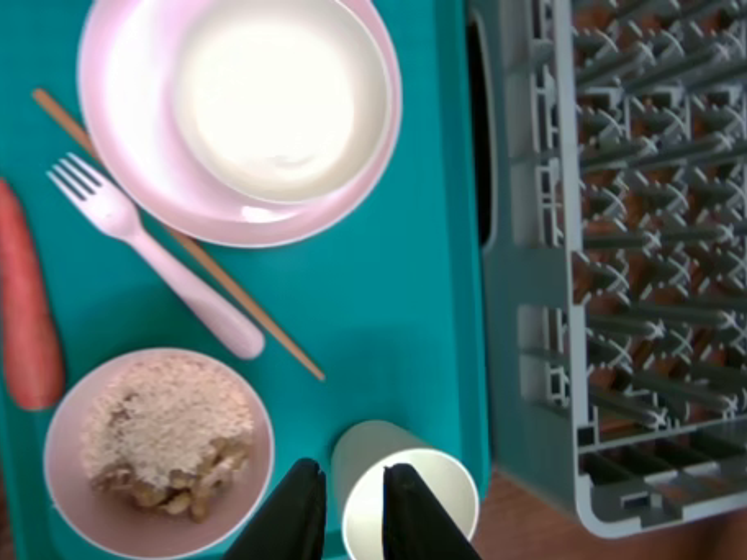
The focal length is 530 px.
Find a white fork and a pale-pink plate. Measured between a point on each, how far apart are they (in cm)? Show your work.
White fork: pixel (100, 202), depth: about 31.1 cm
Pale-pink plate: pixel (133, 27), depth: about 30.1 cm
Offset in the image plane: about 10.1 cm
Depth offset = 31.1 - 30.1 = 1.0 cm
Total distance = sqrt(offset in the image plane^2 + depth offset^2) = sqrt(10.1^2 + 1.0^2) = 10.1 cm
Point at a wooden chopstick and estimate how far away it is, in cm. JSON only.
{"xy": [43, 97], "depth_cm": 30.2}
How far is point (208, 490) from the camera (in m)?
0.320
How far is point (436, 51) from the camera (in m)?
0.357
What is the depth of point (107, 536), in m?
0.291
